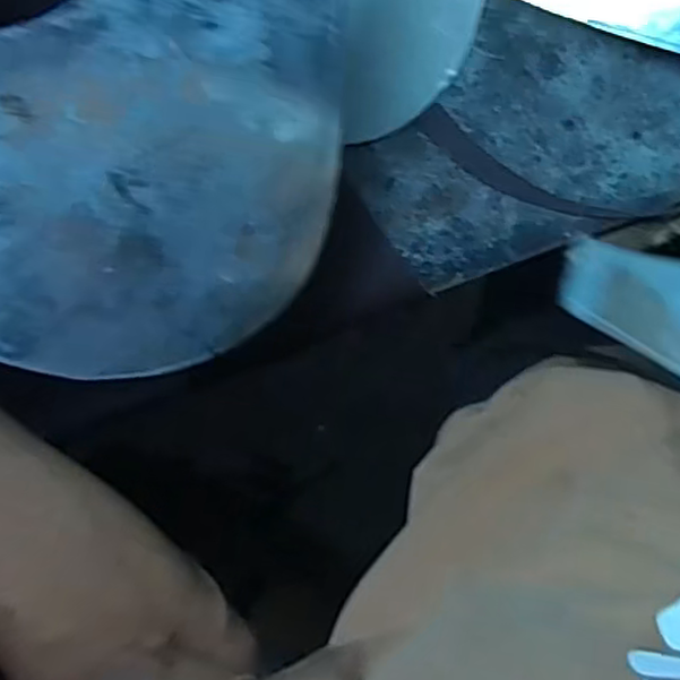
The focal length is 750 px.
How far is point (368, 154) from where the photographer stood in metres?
0.456

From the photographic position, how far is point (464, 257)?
0.462m

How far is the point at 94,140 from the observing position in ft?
1.140

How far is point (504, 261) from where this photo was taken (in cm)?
45.8

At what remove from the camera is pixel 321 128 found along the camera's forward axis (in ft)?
1.227

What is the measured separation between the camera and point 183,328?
1.372ft

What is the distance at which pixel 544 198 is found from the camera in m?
0.439

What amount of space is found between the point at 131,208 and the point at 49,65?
76mm

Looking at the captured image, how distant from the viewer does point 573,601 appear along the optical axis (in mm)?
274

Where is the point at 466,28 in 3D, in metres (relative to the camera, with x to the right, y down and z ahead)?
(0.074, -0.187, 0.419)

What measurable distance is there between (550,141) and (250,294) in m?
0.196

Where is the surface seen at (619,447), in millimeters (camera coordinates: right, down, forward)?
(137, 51, 359)

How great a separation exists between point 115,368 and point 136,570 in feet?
0.313

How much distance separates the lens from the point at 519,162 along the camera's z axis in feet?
1.435

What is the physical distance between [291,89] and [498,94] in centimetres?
14.0

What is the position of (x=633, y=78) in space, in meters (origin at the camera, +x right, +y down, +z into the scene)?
(0.173, -0.155, 0.402)

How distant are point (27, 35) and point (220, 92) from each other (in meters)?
0.077

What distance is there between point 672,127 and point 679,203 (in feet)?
0.152
